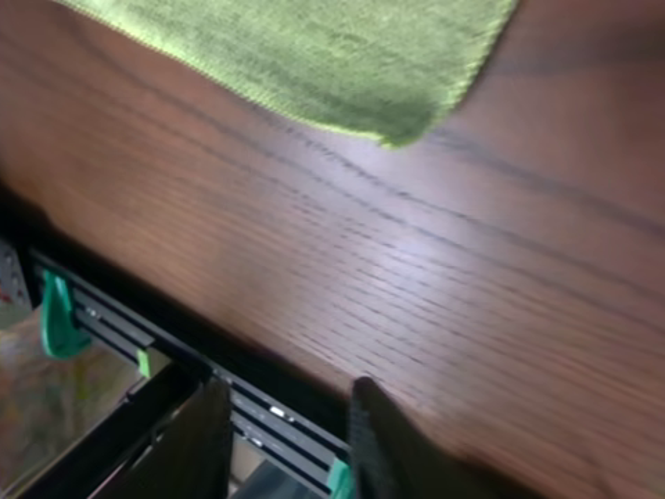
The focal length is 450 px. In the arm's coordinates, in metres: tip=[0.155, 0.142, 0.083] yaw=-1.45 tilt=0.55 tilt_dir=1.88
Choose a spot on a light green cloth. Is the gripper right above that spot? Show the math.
Light green cloth: at (362, 67)
Where the gripper would land: (425, 225)
Error right in the picture ≈ -0.030 m
Error up in the picture ≈ 0.054 m
Picture right, in the arm's axes = (cos(yaw), sin(yaw)) = (cos(-1.45), sin(-1.45)) = (0.121, -0.993)
Picture up, in the arm's axes = (-sin(yaw), cos(yaw)) = (0.993, 0.121)
Move = error right × picture right + error up × picture up = -0.030 × (0.121, -0.993) + 0.054 × (0.993, 0.121) = (0.050, 0.036) m
Target = tip + move = (0.155, 0.142) + (0.050, 0.036) = (0.205, 0.178) m
Length of the move = √(0.050² + 0.036²) = 0.062 m
Lined up (within 0.02 m)? 0.062 ≥ 0.02, so no
